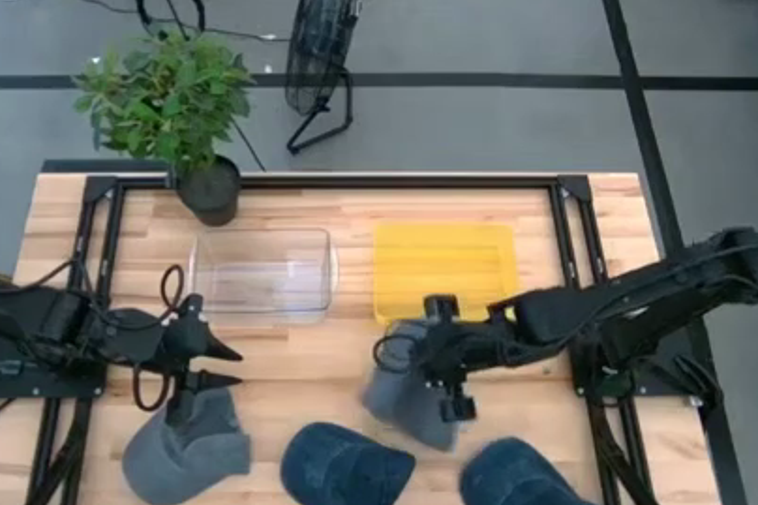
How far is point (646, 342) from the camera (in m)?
0.873
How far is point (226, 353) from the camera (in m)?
0.860
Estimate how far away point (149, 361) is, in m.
0.776
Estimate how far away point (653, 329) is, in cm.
84.2
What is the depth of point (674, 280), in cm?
66.1
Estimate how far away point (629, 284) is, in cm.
67.9
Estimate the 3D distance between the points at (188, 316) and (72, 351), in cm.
14.3
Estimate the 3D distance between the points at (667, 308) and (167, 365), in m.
0.675
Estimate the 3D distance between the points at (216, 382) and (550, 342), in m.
0.436
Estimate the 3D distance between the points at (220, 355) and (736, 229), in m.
0.677
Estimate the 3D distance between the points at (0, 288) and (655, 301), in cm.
77.3
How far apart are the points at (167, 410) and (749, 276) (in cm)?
71.9
